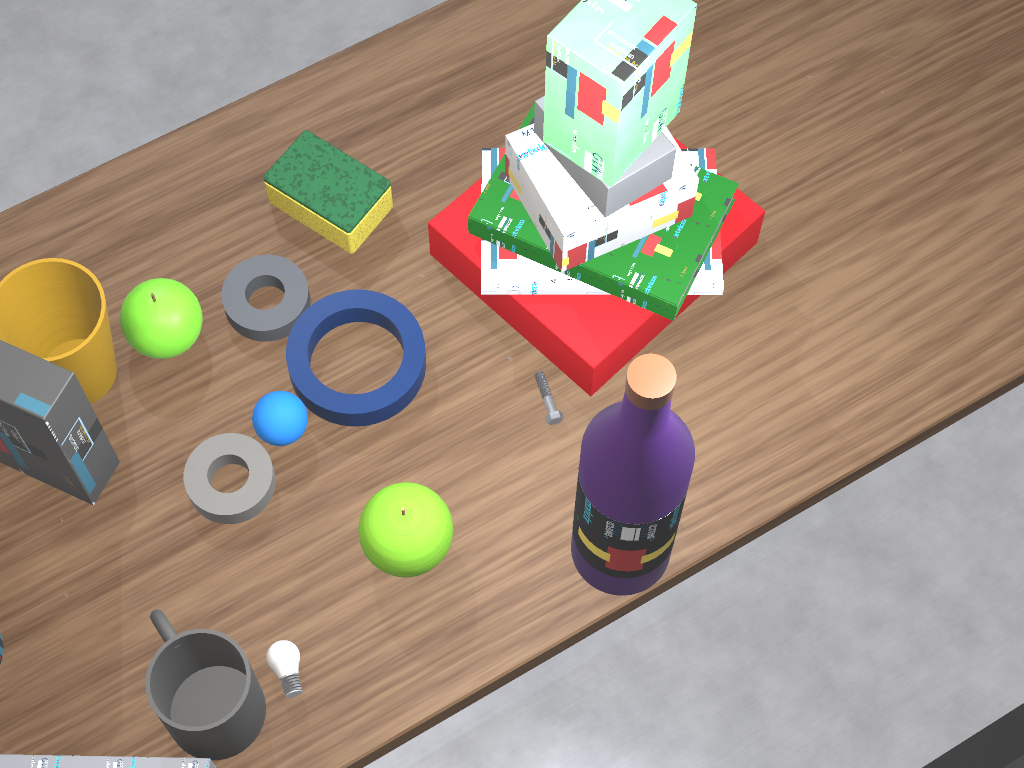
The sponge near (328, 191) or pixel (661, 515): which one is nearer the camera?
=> Pixel (661, 515).
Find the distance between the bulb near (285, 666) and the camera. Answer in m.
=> The depth is 1.25 meters.
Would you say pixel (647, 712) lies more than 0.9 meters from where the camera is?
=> yes
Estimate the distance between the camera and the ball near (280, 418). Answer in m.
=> 1.31 meters or so.
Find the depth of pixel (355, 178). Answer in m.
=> That's 1.41 meters.
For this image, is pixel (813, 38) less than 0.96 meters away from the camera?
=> no
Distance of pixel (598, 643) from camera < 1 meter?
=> no
